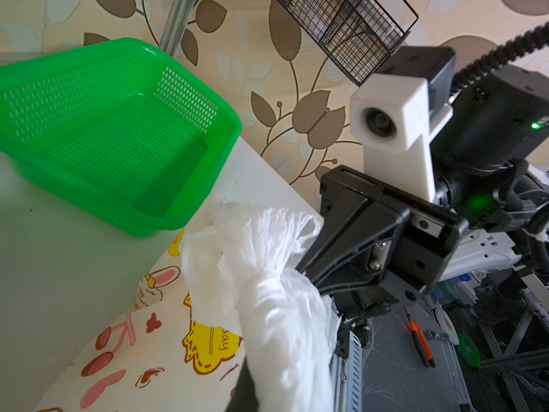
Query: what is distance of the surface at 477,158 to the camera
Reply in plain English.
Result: Looking through the camera, the surface at 477,158 is about 7.5 inches away.
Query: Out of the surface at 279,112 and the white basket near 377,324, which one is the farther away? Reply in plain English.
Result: There isn't a white basket in this view.
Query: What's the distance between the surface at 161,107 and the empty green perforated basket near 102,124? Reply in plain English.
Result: Measured in 3D, the distance from the surface at 161,107 to the empty green perforated basket near 102,124 is 5.7 inches.
